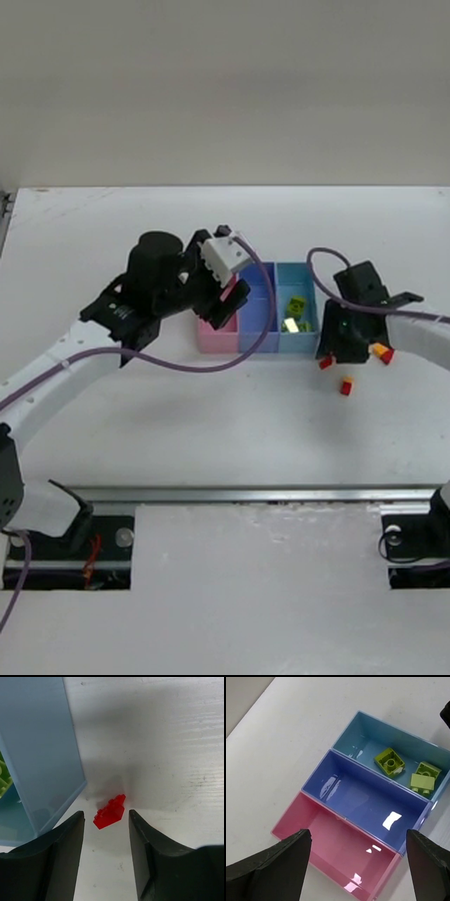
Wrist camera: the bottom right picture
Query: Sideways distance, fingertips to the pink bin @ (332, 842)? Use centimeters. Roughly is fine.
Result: Left: 5 centimeters
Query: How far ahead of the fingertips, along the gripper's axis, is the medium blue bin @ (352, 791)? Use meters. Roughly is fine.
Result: 0.18 meters
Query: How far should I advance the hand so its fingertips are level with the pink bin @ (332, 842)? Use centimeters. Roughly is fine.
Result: 11 centimeters
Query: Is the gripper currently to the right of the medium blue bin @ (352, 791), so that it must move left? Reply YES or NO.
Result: YES
